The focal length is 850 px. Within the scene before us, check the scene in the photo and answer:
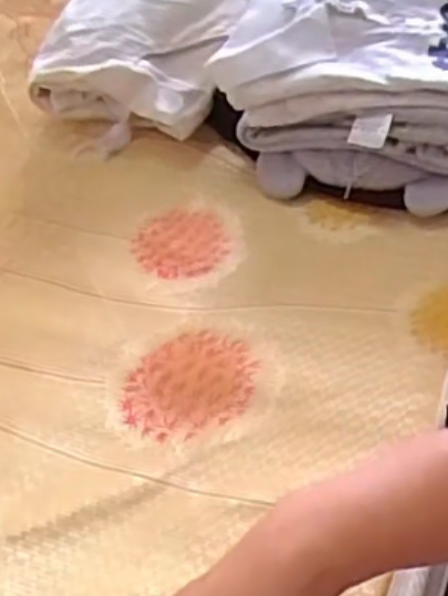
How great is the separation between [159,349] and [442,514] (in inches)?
10.26

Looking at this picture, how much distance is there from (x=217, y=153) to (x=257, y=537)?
410mm

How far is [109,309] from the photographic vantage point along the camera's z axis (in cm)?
59.5

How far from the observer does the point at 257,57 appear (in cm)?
62.2

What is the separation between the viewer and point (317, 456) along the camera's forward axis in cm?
49.3

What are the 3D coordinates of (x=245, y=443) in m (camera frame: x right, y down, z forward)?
(0.013, 0.088, 0.511)

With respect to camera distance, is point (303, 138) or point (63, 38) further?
point (63, 38)

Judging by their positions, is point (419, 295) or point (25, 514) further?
point (419, 295)

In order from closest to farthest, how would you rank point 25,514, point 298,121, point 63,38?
1. point 25,514
2. point 298,121
3. point 63,38

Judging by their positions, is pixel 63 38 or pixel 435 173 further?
pixel 63 38

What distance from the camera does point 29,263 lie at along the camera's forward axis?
2.096 ft

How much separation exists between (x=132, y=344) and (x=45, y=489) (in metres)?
0.113

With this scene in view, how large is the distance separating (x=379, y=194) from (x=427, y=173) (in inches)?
1.57

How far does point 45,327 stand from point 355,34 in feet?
0.994

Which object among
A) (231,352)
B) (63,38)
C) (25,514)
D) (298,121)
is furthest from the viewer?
(63,38)

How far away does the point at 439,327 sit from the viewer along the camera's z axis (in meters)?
0.547

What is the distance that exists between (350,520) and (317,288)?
0.868 ft

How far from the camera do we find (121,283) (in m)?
0.612

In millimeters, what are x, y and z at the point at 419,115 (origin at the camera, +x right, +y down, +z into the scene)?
(136, -126, 587)

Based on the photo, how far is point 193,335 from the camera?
570 millimetres

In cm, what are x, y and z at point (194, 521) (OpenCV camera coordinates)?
(-1.6, 12.7, 48.1)

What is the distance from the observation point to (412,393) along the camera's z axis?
0.511 meters

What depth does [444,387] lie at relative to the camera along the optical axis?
20.07 inches
